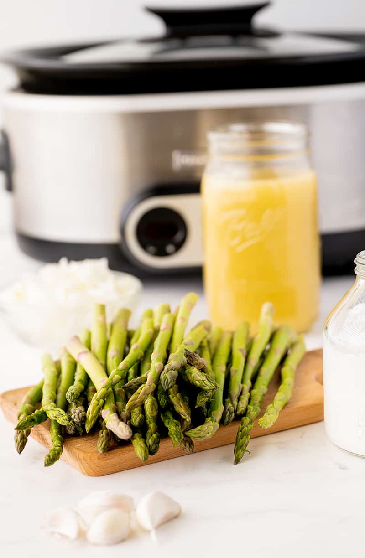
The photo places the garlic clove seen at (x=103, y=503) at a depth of 726mm.
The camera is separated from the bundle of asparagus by 771mm.
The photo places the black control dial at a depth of 1069mm.
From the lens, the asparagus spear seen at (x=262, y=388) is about 824mm away.
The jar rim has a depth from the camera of 989mm.
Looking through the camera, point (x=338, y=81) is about 1044mm away.
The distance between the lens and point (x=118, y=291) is 994mm.
